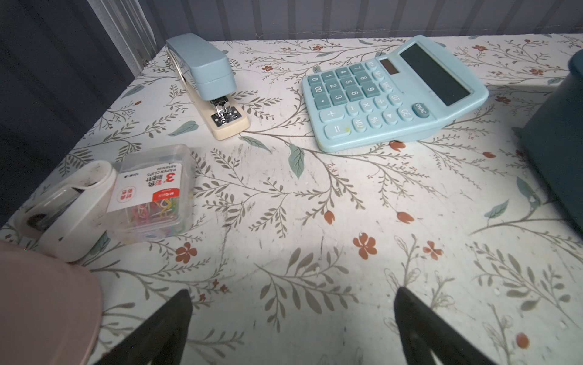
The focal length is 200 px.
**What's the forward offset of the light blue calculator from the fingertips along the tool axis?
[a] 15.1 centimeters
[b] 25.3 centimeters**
a

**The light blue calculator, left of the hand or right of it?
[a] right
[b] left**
a

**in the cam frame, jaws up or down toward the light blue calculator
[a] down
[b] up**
b

